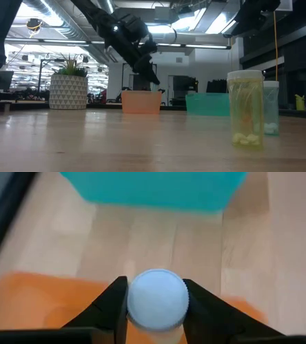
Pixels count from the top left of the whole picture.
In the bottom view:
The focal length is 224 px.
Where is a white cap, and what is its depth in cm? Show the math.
Pixel: (130, 306)
Opposite edges: (158, 269), (158, 330)
Span in the image = 330 - 269 = 61 px
Physical span ≈ 2.4 cm
Distance from the camera = focal length × physical span / span in the image = 224 × 2.4 / 61 = 8.8 cm
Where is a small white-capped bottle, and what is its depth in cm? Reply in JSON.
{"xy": [156, 298], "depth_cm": 8.4}
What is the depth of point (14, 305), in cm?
15.8
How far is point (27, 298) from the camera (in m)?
0.163
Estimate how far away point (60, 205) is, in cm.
26.5
